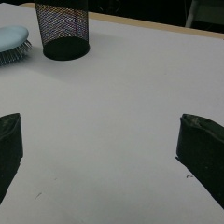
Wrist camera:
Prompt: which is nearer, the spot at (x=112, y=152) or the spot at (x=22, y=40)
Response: The spot at (x=112, y=152).

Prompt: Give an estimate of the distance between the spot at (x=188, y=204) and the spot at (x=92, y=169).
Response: ~0.082 m.

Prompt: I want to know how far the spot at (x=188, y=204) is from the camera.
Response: ~0.170 m.

